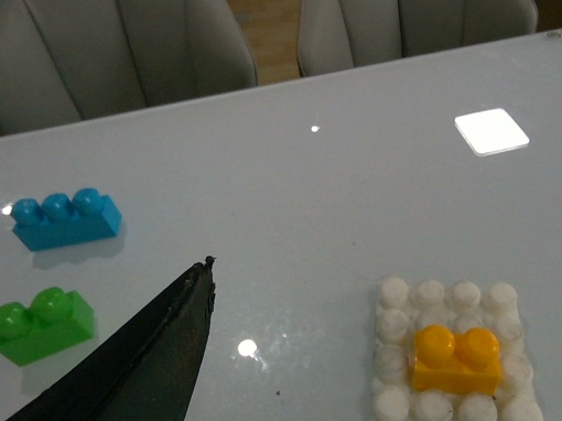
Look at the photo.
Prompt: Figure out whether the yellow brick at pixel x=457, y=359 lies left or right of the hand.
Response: right

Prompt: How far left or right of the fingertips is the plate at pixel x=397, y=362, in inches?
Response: 1.4 right

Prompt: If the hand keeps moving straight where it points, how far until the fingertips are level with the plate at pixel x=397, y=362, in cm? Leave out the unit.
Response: 14.3

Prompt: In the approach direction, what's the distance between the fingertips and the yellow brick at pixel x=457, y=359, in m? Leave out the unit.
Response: 0.125

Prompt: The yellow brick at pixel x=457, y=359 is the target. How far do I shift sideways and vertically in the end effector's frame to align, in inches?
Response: 3.0 right; 8.4 down

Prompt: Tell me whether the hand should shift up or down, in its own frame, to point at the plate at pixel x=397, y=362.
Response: down

